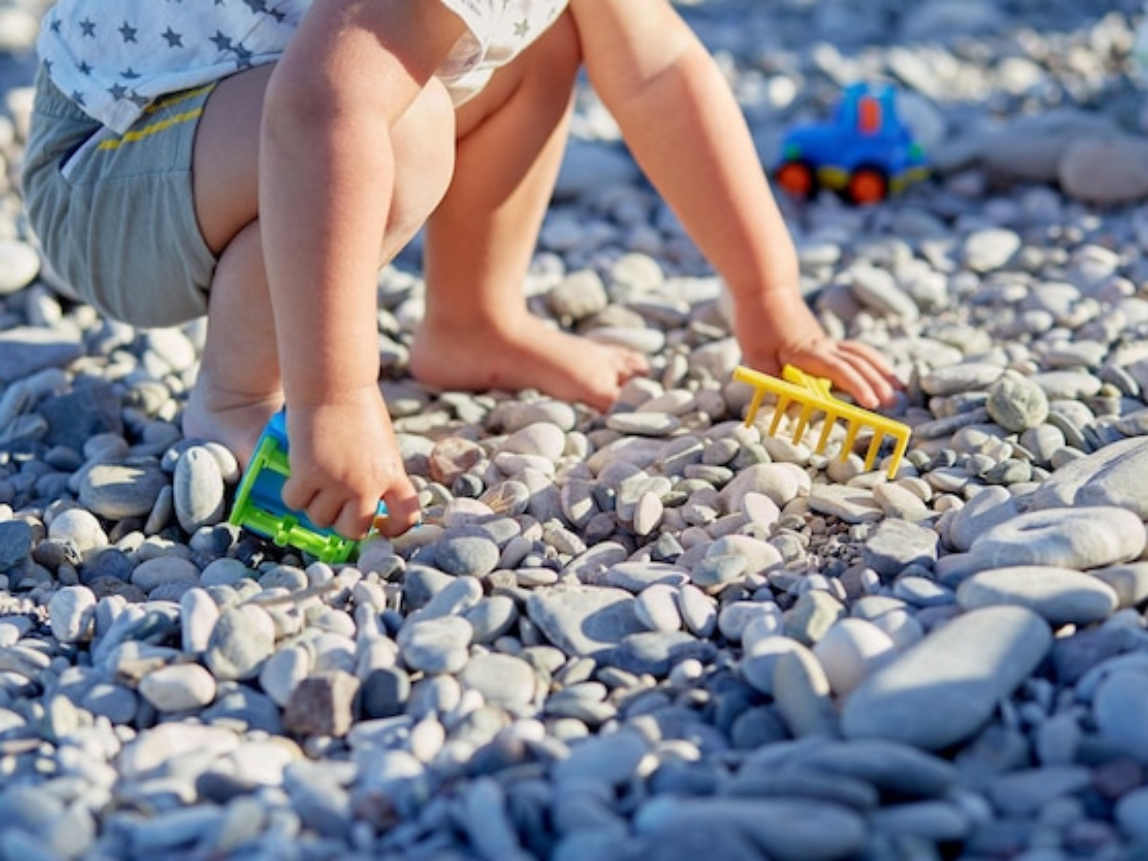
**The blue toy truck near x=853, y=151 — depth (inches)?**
Approx. 67.4 in.

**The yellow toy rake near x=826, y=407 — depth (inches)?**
Approx. 48.5 in.

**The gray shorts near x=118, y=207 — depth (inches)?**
Approx. 49.7 in.

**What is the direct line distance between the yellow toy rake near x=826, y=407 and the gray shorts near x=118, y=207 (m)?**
Approx. 0.382 m.

